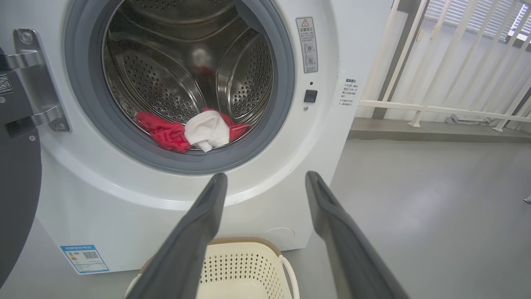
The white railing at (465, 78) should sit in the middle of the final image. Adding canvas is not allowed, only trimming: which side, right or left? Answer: Left
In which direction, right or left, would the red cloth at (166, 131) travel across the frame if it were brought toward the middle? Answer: Right
